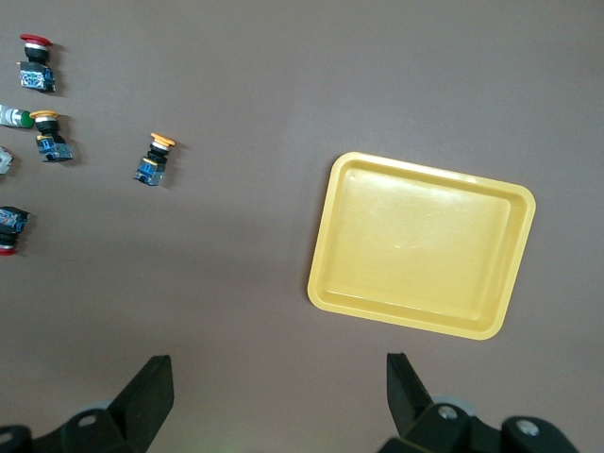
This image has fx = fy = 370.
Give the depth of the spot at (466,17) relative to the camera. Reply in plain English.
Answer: Roughly 566 millimeters from the viewpoint.
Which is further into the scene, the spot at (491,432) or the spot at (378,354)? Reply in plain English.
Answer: The spot at (378,354) is further.
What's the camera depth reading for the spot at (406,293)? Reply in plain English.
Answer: I'd say 629 millimeters.
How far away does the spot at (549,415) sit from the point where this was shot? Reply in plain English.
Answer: 656 millimeters or so.
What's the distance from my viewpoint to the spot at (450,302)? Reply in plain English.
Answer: It's about 630 millimeters away.
